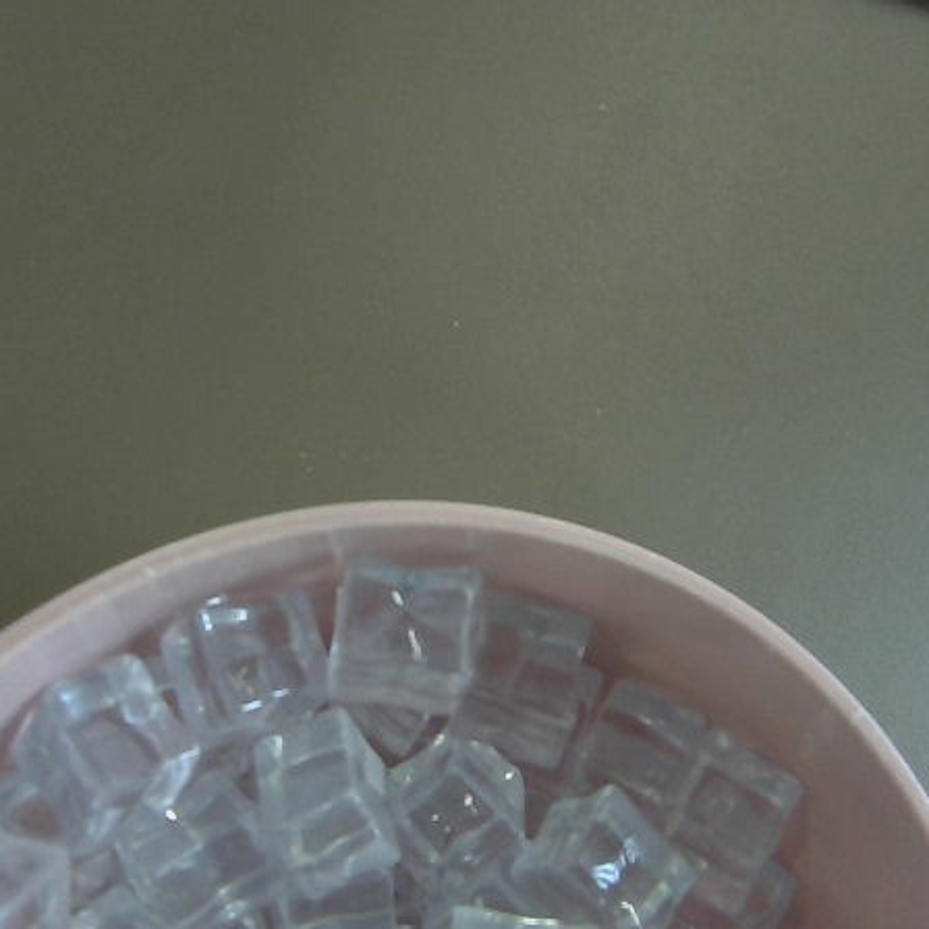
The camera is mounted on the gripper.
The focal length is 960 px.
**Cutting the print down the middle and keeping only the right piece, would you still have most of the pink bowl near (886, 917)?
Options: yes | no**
yes

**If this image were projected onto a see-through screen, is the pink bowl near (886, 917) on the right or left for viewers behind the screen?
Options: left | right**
left

